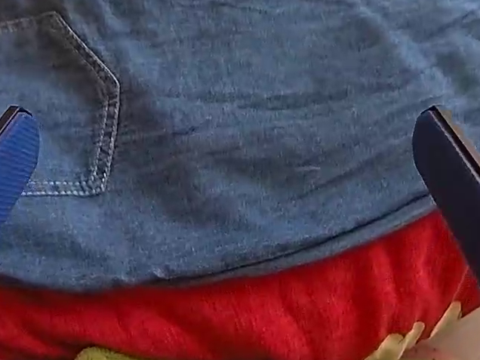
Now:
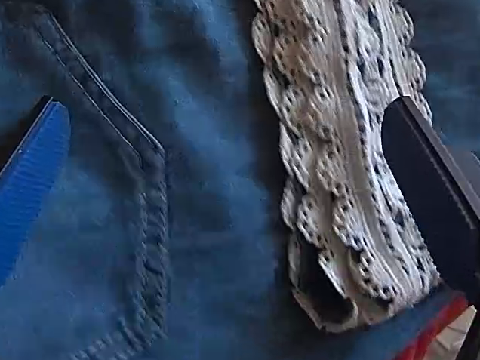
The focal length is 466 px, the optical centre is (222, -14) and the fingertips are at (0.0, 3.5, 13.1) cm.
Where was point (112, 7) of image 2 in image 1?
[91, 11]
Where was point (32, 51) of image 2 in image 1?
[51, 37]
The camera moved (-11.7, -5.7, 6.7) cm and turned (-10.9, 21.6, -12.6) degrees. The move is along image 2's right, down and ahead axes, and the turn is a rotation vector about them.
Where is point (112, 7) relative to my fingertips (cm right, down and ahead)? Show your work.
In image 1: (91, 11)
Lens distortion: small
Corrected for the turn = (91, 11) rotated by (10.9, -21.6, 12.6) degrees = (-128, -141)
Shift in x = -128 - 112 = -240 px
Pixels from centre = -128 - 222 = -350 px
Depth = (focal length * move right - pixels from centre * move ahead) / shift = (466 * (-11.7) - (-350) * 6.7) / (-240) = (-5452.2 - (-2345)) / (-240) = -3107.2 / (-240) = 12.9 cm
Right of the camera = (x - centre x) * depth / focal length = (112 - 222) * 12.9 / 466 = -3.0 cm
Down from the camera = (y - centre y) * depth / focal length = (7 - (-14)) * 12.9 / 466 = 0.6 cm
From the fingertips = (right, down, depth) - fingertips = (-3.0, 0.6, 12.9) - (0.0, 3.5, 13.1) = (-3.0, -2.9, -0.2) cm
Is that point where the fingertips would close? no
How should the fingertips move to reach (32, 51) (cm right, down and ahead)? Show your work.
In image 1: (51, 37)
Lens distortion: large, but it mostly cancels out here
Corrected for the turn = (51, 37) rotated by (10.9, -21.6, 12.6) degrees = (-193, -123)
Shift in x = -193 - 32 = -225 px
Pixels from centre = -193 - 222 = -415 px
Depth = (focal length * move right - pixels from centre * move ahead) / shift = (466 * (-11.7) - (-415) * 6.7) / (-225) = (-5452.2 - (-2780.5)) / (-225) = -2671.7 / (-225) = 11.9 cm
Right of the camera ≈ -5.2 cm
Down from the camera ≈ 1.8 cm
From the fingertips = (right, down, depth) - fingertips = (-5.2, 1.8, 11.9) - (0.0, 3.5, 13.1) = (-5.2, -1.7, -1.2) cm
Is that point where the fingertips would close? no
